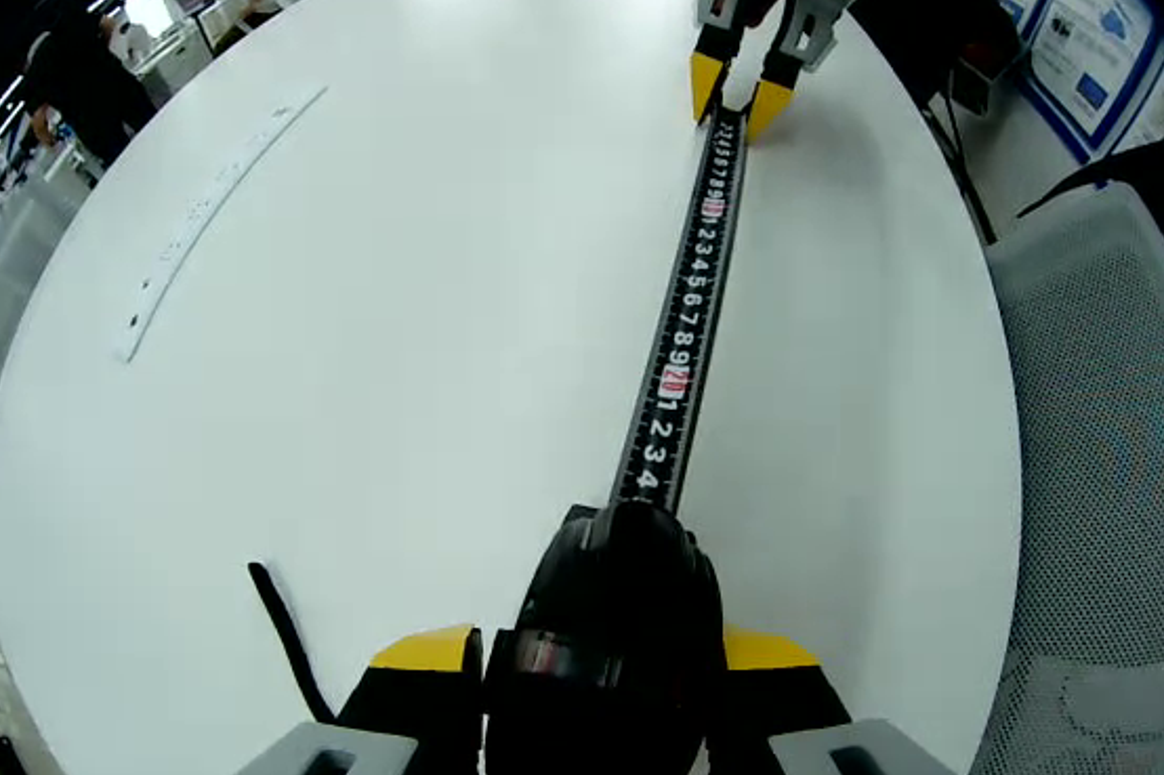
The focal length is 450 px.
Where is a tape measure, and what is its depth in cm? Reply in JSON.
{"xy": [650, 477], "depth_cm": 16.1}
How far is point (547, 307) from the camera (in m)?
0.194
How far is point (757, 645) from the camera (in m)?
0.089
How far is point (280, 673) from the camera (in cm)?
13.2
